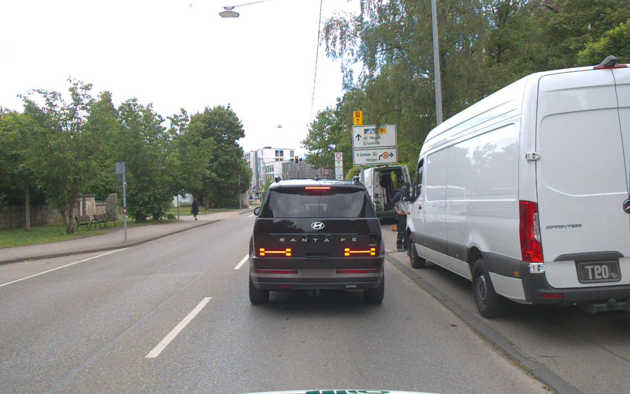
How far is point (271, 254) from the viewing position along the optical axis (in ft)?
21.5

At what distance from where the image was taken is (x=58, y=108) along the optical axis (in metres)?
22.4

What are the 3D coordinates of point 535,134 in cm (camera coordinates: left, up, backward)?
(-208, 55, -513)

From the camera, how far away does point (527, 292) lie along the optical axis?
536cm

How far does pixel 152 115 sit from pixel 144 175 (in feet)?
12.0

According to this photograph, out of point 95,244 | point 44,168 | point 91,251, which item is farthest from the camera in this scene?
point 44,168

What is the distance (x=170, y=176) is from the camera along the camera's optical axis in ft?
113

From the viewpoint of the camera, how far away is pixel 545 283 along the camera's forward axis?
5.01 metres

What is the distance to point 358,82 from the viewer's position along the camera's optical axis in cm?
2615

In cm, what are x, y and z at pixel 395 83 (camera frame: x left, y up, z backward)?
(-314, 439, -2211)

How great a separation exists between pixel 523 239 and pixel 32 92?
868 inches

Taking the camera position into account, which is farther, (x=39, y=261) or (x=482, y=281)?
(x=39, y=261)

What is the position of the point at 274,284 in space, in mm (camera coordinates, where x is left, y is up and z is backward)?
(573, -1085, -6655)

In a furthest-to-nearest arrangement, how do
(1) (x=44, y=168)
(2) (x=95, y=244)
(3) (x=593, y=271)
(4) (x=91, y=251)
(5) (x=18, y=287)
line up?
(1) (x=44, y=168), (2) (x=95, y=244), (4) (x=91, y=251), (5) (x=18, y=287), (3) (x=593, y=271)

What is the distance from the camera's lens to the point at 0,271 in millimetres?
13441

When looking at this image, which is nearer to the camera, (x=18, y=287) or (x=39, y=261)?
(x=18, y=287)

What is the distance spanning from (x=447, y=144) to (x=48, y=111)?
765 inches

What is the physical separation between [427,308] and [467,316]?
651 mm

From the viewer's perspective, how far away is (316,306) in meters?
6.68

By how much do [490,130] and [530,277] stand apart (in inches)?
74.7

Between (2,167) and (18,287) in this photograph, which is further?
(2,167)

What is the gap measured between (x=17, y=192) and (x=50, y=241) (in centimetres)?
1090

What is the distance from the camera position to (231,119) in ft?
198
